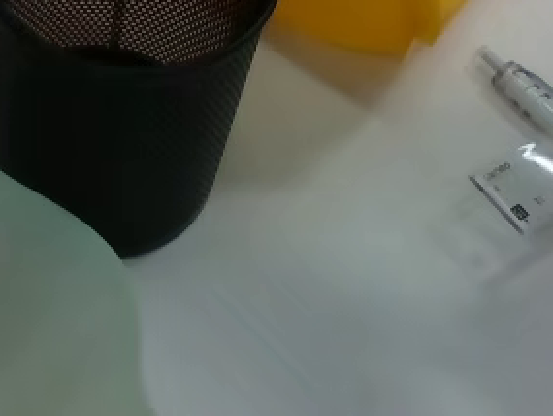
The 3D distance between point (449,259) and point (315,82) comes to 80 mm.
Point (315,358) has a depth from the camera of 375 mm.
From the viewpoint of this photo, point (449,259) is 403 mm away.
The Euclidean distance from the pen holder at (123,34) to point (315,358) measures 126 mm.
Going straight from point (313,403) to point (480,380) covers 55 mm.
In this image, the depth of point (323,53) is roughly 436 mm.
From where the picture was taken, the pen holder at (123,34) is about 397 mm away.
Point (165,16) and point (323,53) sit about 75 mm from each other.
